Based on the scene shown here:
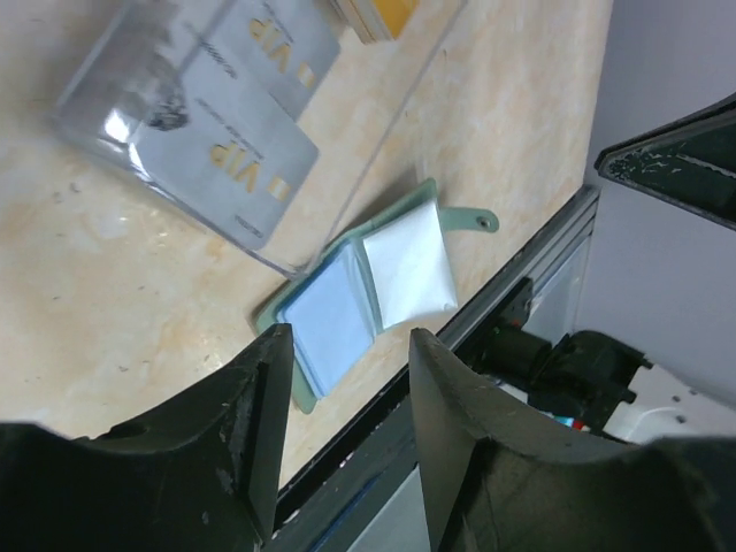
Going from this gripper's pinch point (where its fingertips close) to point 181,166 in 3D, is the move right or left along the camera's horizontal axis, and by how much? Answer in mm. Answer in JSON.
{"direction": "left", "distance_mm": 62}

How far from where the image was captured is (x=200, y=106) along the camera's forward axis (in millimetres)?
176

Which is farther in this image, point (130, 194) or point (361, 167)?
point (361, 167)

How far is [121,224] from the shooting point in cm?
20.4

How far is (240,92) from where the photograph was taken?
18.8 cm

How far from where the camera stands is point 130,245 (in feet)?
0.690

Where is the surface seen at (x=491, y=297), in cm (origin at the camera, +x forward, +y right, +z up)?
(55.1, 13.5, -2.3)

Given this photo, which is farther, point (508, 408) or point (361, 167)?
point (361, 167)

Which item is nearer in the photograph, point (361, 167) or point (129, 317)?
point (129, 317)

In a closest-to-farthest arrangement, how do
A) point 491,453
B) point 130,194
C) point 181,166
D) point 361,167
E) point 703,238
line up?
1. point 491,453
2. point 181,166
3. point 130,194
4. point 361,167
5. point 703,238

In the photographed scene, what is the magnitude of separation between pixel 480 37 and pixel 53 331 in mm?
330

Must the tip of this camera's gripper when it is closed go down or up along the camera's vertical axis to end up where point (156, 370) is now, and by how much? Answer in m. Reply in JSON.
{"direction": "down", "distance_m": 0.028}

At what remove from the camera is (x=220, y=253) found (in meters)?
0.249

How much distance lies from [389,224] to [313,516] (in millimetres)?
256

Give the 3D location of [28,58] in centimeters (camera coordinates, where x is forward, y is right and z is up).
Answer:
(16.0, -11.4, 7.3)

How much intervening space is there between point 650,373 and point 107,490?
53.3cm

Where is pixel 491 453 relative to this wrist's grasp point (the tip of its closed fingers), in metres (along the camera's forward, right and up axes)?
(-0.086, 0.022, -0.003)

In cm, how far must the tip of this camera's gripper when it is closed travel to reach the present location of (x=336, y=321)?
18.1

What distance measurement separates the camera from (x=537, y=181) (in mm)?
537

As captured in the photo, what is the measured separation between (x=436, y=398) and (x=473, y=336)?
447 millimetres

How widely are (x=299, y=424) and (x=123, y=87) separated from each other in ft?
0.859

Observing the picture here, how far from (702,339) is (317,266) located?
2.245ft

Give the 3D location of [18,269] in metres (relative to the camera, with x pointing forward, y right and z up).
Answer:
(0.179, -0.131, 0.002)

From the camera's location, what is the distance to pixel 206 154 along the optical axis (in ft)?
0.606

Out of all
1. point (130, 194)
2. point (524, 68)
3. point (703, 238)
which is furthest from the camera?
point (703, 238)

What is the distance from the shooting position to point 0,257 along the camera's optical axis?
17.3 centimetres

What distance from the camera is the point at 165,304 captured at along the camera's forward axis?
9.19 inches
